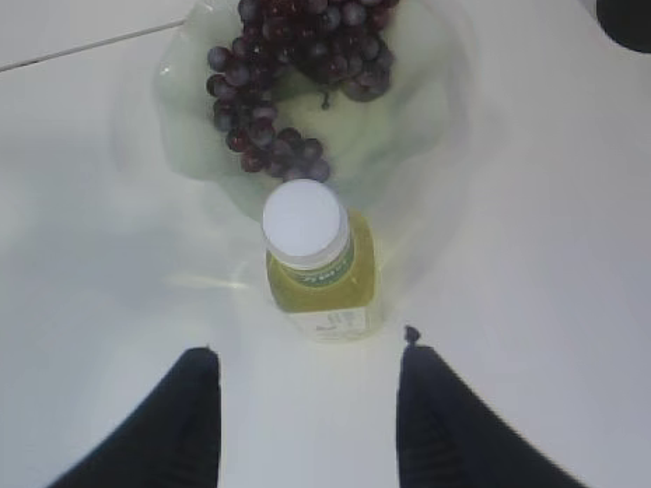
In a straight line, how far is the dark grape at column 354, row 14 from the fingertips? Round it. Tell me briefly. 42 cm.
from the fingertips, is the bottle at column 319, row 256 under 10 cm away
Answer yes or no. no
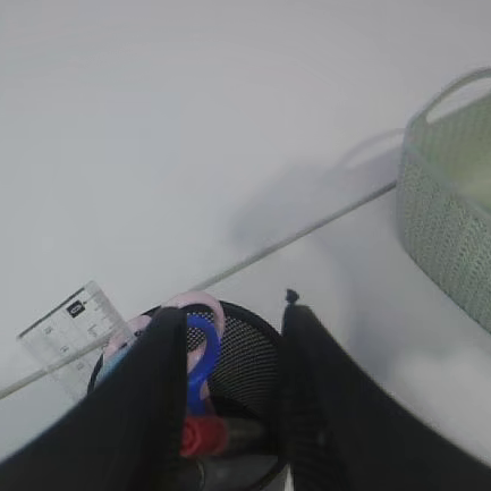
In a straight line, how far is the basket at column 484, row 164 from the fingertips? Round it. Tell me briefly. 35 cm.
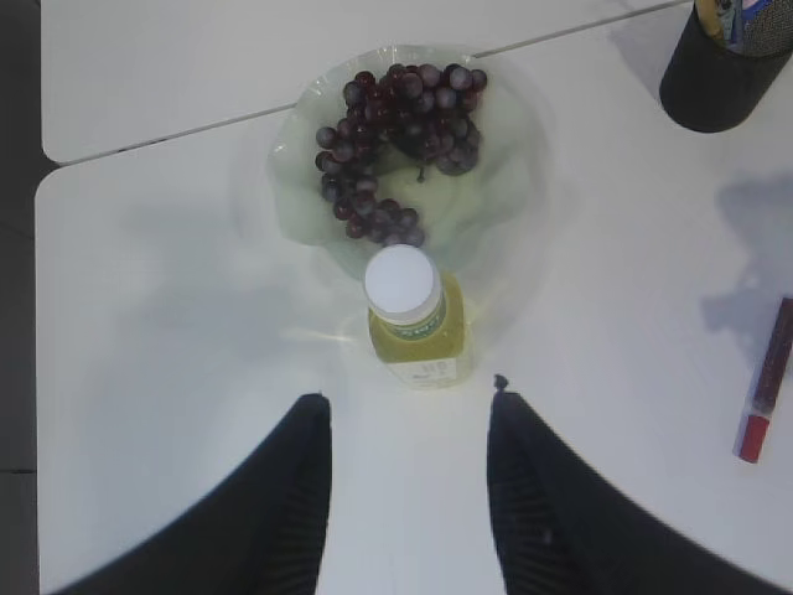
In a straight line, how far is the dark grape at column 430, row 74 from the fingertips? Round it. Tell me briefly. 41 cm.
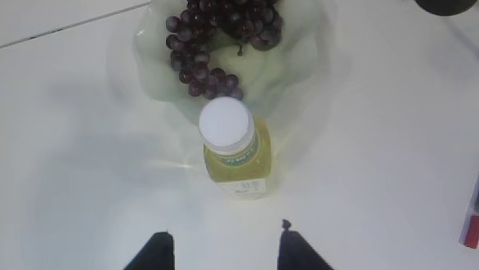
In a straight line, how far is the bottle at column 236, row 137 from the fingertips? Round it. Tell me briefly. 17 cm.
